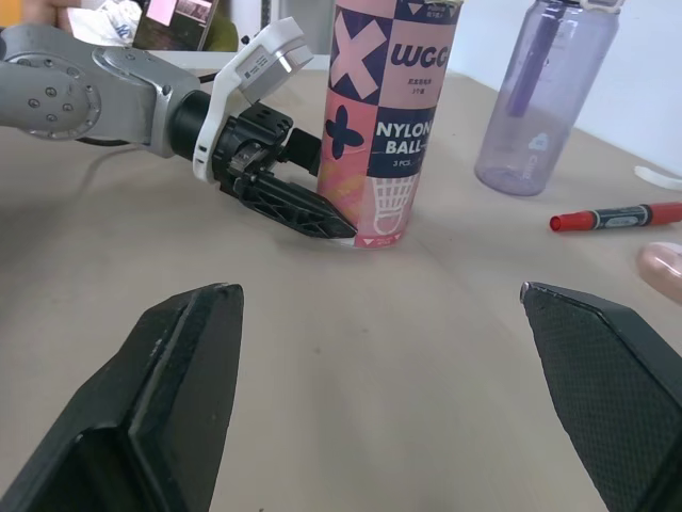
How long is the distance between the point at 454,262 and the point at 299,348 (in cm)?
13.4

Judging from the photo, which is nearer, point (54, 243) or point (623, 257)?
point (54, 243)

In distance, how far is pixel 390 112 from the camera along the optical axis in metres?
0.226

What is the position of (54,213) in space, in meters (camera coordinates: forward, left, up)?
(0.265, 0.184, 0.027)

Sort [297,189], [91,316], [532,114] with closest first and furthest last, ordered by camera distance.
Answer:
[91,316], [297,189], [532,114]

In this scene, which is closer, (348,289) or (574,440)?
(574,440)

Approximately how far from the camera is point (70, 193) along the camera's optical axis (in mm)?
286

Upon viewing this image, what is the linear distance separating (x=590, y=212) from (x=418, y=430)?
0.262 metres

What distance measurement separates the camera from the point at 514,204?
375 mm

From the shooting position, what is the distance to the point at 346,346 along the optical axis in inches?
8.24

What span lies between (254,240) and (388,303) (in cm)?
9.7

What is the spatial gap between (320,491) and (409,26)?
209 millimetres

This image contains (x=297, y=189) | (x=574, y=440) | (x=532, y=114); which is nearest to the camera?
(x=574, y=440)

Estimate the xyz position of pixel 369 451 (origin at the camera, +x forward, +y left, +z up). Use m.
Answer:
(0.165, -0.011, -0.078)

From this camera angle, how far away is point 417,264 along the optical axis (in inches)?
10.93

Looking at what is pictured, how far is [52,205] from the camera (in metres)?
0.272

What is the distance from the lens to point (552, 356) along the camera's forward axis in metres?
0.088

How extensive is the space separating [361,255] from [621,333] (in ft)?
0.691

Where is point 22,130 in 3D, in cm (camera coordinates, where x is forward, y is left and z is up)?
(25.2, 19.4, 7.6)

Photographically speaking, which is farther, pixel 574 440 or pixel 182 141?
pixel 182 141

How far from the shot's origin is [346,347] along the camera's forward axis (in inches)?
8.21

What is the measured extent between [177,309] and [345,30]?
19.5 cm

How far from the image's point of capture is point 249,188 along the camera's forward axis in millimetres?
267
